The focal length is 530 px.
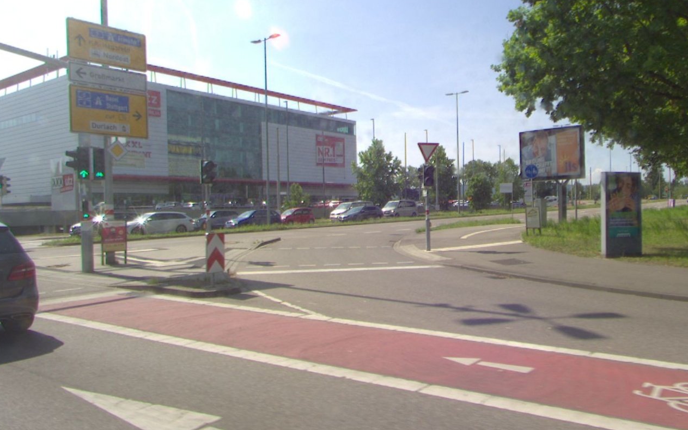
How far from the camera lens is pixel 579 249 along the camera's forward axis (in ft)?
54.3

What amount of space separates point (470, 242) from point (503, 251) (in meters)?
3.96

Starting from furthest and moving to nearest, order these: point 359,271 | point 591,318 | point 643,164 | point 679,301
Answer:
point 643,164 > point 359,271 > point 679,301 > point 591,318

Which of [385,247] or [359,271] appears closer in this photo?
[359,271]

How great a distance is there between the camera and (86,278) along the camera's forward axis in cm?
1358

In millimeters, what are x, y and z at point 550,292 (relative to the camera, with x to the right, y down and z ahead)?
(4072, 1481, 10092)

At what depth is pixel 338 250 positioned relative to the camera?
68.0ft

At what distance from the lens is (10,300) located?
6973mm

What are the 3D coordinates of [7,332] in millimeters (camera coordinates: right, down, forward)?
(-4431, 1503, 7773)

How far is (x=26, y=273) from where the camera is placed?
7212 mm

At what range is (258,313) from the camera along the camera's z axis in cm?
868

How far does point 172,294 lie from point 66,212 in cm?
4804

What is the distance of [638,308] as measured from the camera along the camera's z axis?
8356 mm

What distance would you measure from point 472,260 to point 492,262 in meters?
0.80

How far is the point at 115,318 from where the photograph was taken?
27.9 ft

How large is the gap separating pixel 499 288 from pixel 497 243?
9842 millimetres

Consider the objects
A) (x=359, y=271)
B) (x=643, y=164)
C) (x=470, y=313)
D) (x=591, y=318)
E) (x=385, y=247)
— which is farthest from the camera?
(x=643, y=164)

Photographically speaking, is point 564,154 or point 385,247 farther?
point 564,154

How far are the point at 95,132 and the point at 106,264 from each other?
3880 mm

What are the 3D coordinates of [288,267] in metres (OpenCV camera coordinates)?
(-1.50, 1.42, 15.28)

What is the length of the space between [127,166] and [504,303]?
12.8 m

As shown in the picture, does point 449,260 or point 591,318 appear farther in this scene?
point 449,260

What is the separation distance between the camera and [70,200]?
46818 mm
